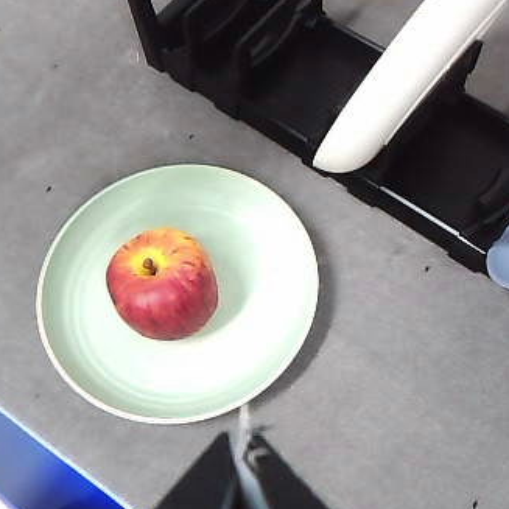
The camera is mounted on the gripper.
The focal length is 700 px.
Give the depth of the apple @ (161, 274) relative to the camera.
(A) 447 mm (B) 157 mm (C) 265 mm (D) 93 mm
A
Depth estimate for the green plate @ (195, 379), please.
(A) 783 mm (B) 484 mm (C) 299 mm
B
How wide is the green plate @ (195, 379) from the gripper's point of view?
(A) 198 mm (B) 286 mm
A
